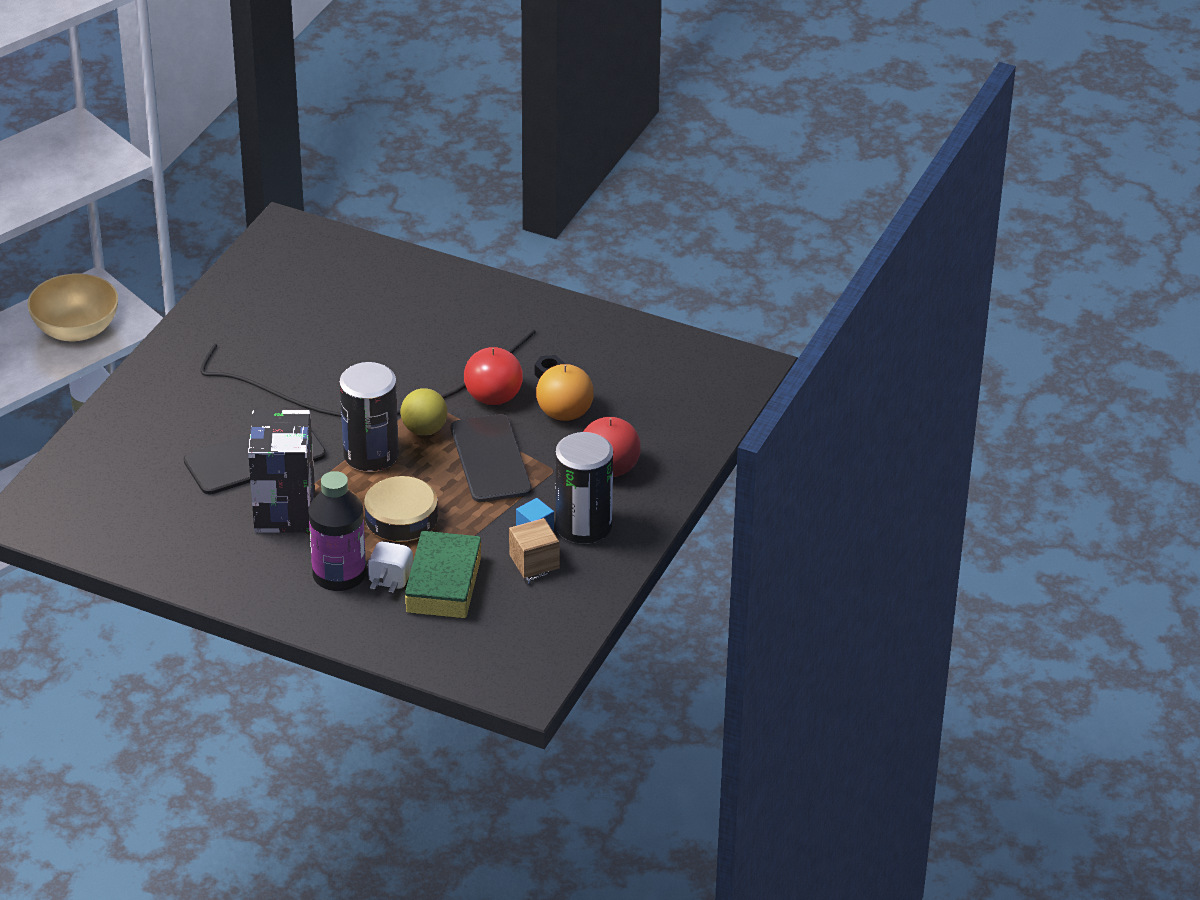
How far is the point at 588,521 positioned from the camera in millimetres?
3764

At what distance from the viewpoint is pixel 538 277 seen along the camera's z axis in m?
5.66

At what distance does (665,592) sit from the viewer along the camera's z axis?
5.05 metres

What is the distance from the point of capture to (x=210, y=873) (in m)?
4.60

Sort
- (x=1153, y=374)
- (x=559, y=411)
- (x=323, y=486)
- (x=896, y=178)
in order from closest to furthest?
(x=323, y=486), (x=559, y=411), (x=1153, y=374), (x=896, y=178)

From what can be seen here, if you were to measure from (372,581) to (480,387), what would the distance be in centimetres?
33.3

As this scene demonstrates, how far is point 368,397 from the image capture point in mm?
3805

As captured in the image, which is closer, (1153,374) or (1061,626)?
(1061,626)

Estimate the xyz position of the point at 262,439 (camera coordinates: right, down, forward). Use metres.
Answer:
(-0.387, -0.012, 3.737)

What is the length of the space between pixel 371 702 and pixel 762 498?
5.722 feet

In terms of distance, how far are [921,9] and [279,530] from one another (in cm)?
287.7

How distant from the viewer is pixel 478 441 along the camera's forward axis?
3.92 m

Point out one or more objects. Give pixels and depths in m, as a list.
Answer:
- ball (424, 411): 3.898 m
- sponge (443, 574): 3.702 m

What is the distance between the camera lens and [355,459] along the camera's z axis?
3872mm

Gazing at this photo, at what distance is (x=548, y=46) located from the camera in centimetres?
548.4

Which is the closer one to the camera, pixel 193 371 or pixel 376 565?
pixel 376 565

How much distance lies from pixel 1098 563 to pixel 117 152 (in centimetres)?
164.5

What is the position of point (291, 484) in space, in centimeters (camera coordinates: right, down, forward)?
(-35.5, 4.0, 375.2)
